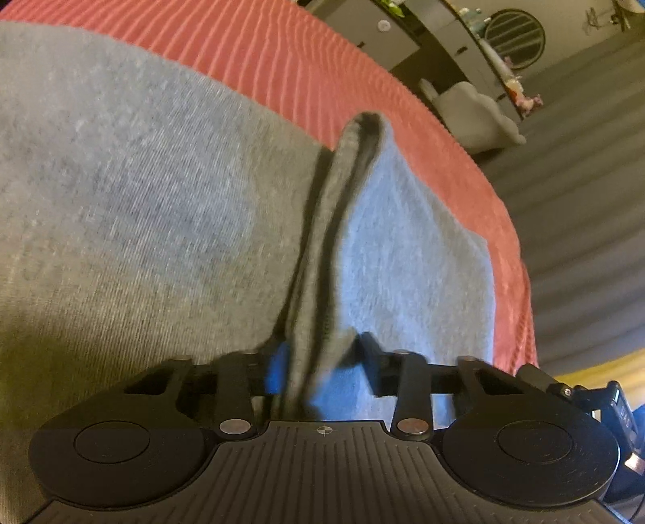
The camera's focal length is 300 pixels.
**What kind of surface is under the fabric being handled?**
It is lying on a coral-red ribbed cover that looks like a bedspread.

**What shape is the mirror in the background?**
The mirror looks oval.

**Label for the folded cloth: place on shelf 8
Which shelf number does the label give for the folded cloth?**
Shelf 8

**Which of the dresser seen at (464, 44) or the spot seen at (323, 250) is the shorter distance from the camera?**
The spot seen at (323, 250).

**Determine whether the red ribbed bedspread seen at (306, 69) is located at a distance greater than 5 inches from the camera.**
Yes.

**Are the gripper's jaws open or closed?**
The jaws are open, with a gap between them.

